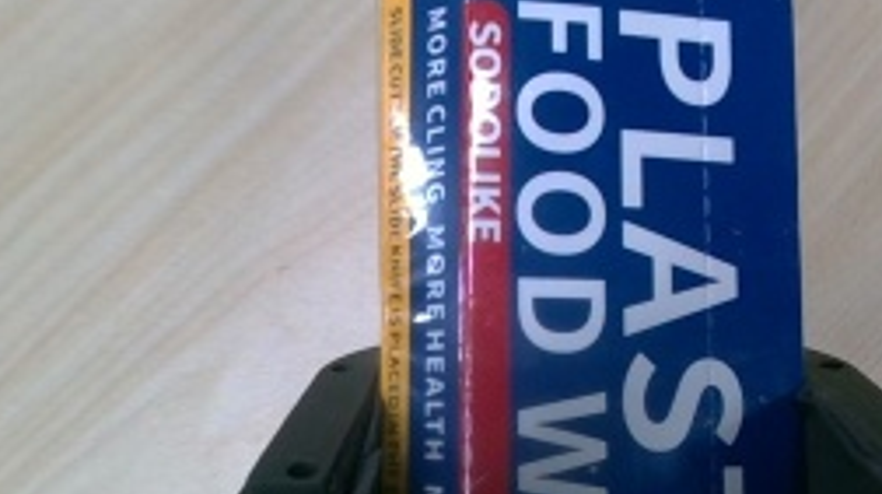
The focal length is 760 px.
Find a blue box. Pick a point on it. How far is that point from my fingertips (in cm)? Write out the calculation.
Where the fingertips would meet: pixel (572, 404), depth ≈ 11.4 cm
Blue box: pixel (603, 285), depth ≈ 8.2 cm
Ahead = object depth - fingertip depth = 8.2 - 11.4 = -3.2 cm
Right of the fingertips ≈ 0.1 cm
Down from the fingertips ≈ -1.5 cm
Straight-line distance = √(ahead² + right² + down²) = √((-3.2)² + 0.1² + (-1.5)²) = 3.5 cm
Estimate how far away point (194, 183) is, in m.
0.165
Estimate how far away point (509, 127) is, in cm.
8.1
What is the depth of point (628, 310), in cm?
8.3
